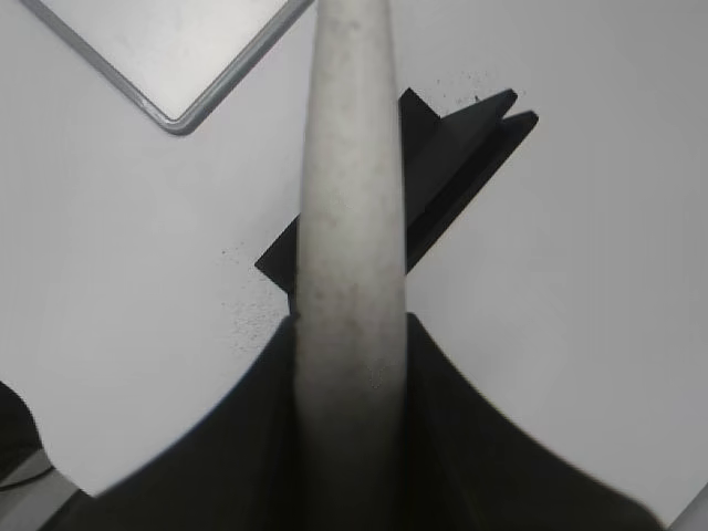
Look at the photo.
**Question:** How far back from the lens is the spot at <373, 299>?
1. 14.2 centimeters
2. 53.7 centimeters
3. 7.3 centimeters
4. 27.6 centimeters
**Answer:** 3

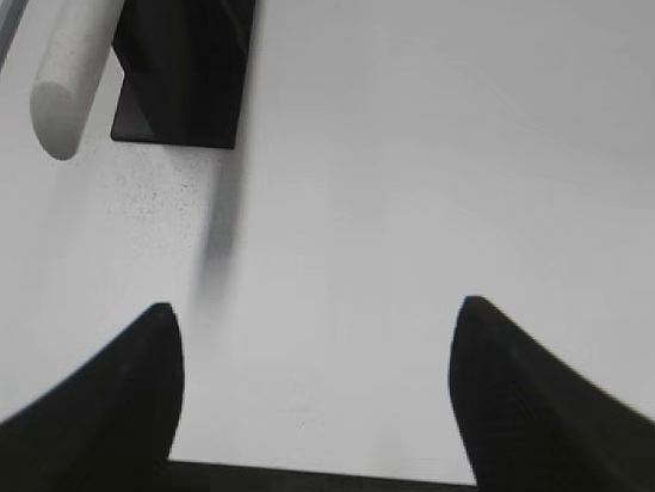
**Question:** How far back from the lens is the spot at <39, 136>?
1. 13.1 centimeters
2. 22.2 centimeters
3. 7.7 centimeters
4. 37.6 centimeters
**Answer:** 2

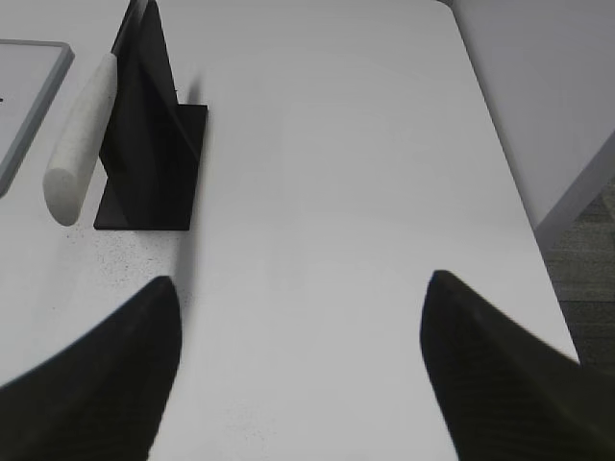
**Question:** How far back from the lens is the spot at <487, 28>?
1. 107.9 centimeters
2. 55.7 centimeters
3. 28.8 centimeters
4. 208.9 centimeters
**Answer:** 2

